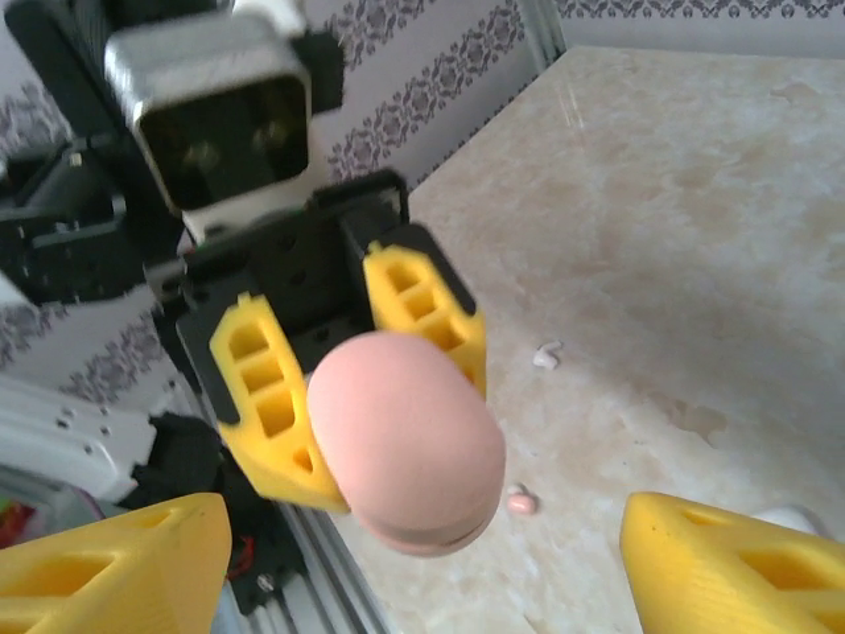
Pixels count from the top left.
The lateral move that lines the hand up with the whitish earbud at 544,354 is 0.113 m to the right.
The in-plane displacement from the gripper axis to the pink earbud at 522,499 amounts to 0.078 m to the right and 0.230 m down.
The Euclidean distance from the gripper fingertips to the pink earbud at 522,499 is 0.339 m.
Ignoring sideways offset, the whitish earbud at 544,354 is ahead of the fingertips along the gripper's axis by 0.349 m.
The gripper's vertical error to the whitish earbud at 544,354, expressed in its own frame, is 0.162 m down.
